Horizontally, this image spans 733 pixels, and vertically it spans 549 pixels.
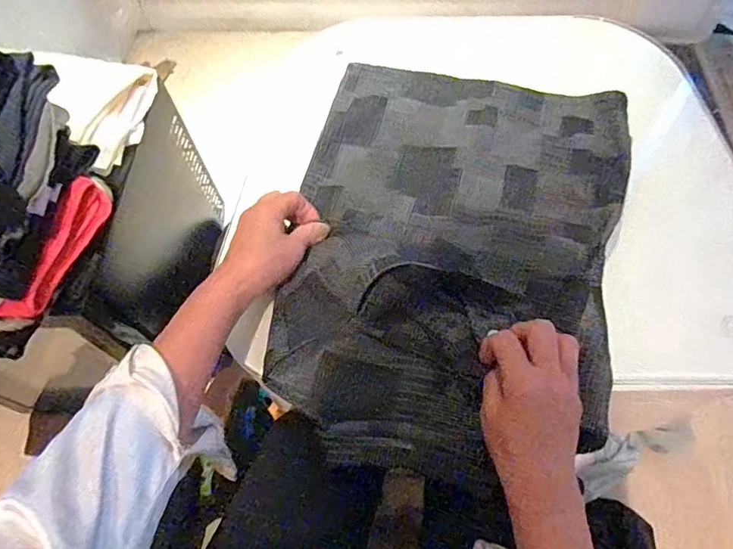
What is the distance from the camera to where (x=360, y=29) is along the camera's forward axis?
4.836 feet

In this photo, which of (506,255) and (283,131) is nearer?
(506,255)

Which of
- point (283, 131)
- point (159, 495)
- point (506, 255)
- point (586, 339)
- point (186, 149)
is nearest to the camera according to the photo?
point (159, 495)

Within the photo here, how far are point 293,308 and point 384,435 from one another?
0.14m

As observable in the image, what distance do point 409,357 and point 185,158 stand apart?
65.0 cm

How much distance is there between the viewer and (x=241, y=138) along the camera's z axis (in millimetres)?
1606

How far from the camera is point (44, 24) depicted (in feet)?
4.04

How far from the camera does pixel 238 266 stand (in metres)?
0.43

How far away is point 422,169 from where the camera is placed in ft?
1.86

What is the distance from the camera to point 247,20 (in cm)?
145.8

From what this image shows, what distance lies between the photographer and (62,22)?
1282mm

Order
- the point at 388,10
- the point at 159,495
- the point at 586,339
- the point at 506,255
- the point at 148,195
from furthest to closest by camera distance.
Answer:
the point at 388,10, the point at 148,195, the point at 506,255, the point at 586,339, the point at 159,495

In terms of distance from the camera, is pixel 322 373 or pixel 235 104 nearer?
pixel 322 373

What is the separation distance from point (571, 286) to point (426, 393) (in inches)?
6.85

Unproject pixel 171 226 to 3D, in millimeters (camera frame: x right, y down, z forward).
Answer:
(-346, -86, 916)

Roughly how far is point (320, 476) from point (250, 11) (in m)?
1.39

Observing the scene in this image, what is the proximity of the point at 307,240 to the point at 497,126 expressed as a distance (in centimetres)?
26.6

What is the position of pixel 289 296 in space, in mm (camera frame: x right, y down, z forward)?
(-72, 21, 484)

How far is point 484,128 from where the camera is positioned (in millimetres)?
579

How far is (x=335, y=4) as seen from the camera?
1.43 m

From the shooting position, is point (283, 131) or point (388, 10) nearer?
point (388, 10)

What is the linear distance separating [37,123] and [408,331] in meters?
0.48

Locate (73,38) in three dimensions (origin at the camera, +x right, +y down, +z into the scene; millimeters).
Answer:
(-744, -604, 1323)
